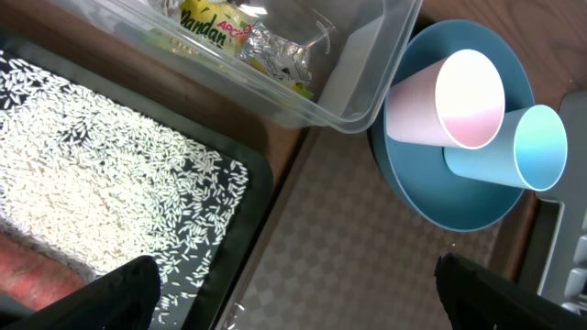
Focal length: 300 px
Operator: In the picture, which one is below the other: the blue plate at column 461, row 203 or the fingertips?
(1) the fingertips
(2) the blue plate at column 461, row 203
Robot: (1) the fingertips
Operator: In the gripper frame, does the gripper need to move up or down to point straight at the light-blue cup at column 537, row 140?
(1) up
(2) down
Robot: (2) down
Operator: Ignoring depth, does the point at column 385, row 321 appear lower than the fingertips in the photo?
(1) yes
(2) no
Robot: (1) yes
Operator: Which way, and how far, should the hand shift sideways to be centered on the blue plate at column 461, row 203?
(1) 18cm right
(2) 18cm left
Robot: (1) 18cm right
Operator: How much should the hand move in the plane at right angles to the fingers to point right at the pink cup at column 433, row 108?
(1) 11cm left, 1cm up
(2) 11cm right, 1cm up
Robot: (2) 11cm right, 1cm up
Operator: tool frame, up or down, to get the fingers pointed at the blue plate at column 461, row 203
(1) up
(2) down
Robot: (2) down
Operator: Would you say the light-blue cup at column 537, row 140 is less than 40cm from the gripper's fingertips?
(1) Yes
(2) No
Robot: (1) Yes
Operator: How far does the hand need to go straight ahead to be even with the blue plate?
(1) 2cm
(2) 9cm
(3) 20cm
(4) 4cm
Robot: (3) 20cm
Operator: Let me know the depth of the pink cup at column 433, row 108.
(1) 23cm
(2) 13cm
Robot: (1) 23cm
